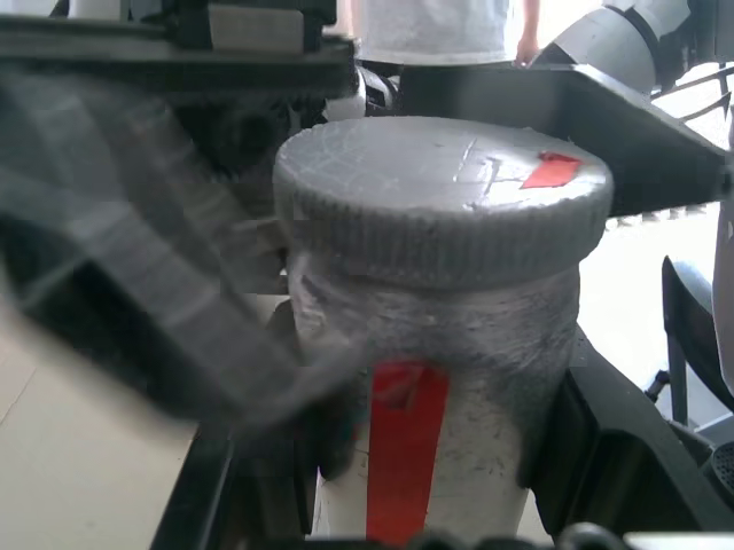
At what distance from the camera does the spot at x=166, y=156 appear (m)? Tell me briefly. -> Around 0.063 m.
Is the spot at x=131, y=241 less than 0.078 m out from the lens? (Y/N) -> Y
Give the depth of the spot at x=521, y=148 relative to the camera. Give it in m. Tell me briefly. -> It's roughly 0.065 m from the lens.
